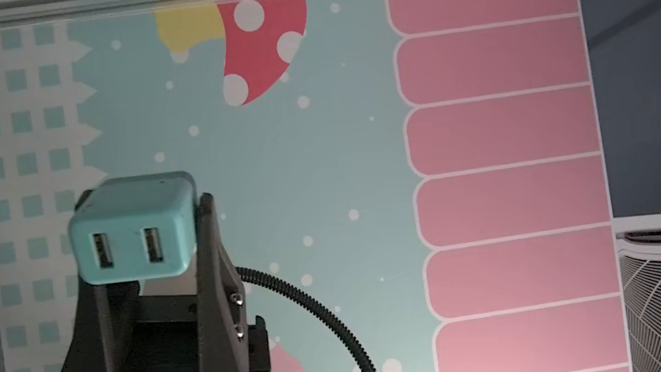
**Question:** How broad is the teal adapter located at (131, 225) in inches?
**Answer:** Around 1.7 inches.

**Question:** please estimate depth for the teal adapter located at (131, 225)
I need it in inches.
**Answer:** Around 6.3 inches.

